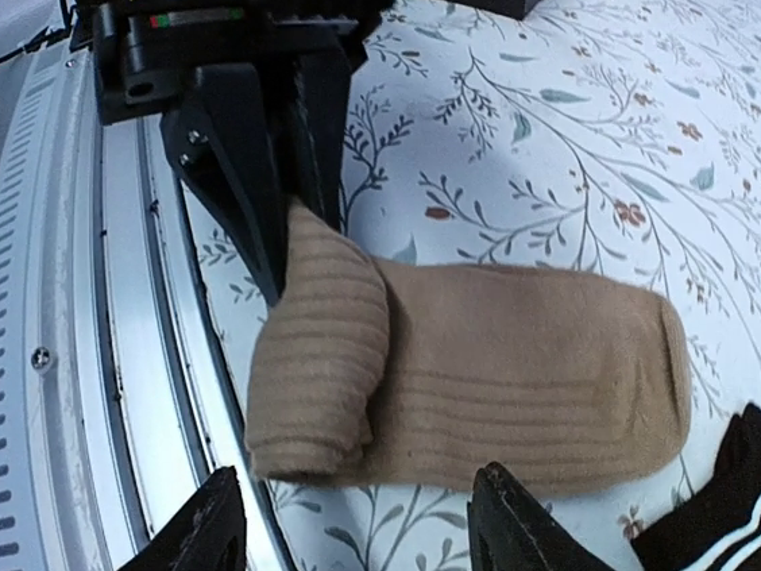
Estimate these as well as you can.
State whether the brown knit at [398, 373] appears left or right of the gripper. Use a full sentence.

To bring the tool in line with the brown knit at [398, 373], nudge it right.

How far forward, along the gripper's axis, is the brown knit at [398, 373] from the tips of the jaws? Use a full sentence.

Looking down the gripper's axis, the fingertips are behind the brown knit at [398, 373] by 4.7 centimeters.

